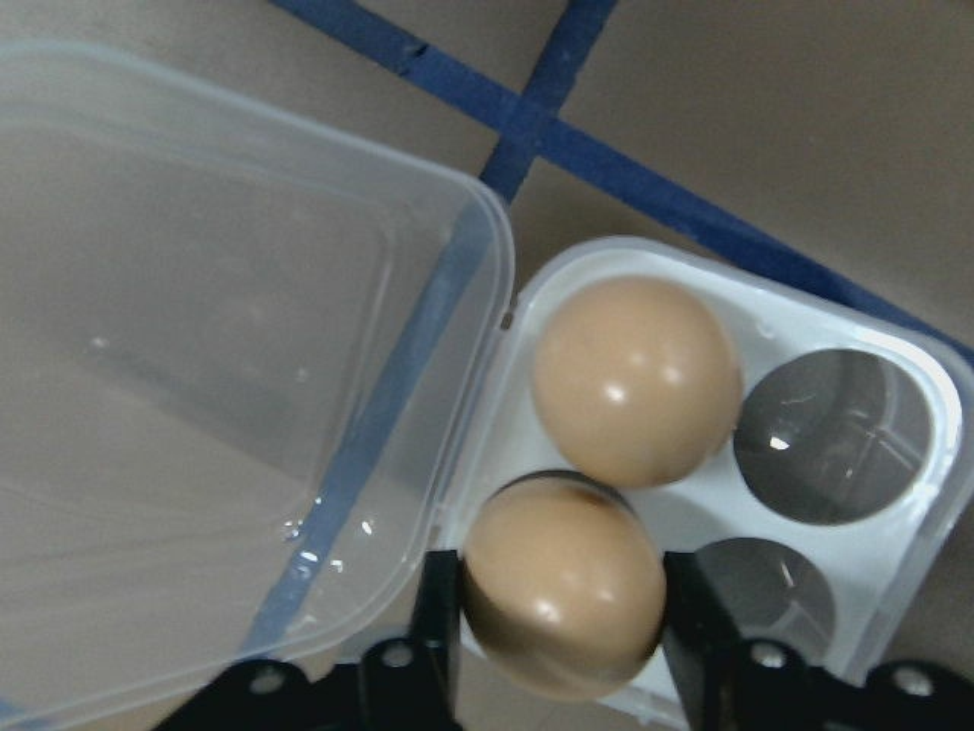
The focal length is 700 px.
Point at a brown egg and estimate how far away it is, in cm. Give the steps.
Pixel: (563, 570)
Opposite edges: (563, 477), (563, 699)
Apparent size = 699 - 477 = 222 px
True size ≈ 4.3 cm
Depth = focal length * true size / apparent size = 700 * 4.3 / 222 = 13.6 cm
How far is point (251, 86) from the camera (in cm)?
17.6
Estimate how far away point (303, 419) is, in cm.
19.4
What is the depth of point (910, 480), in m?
0.155
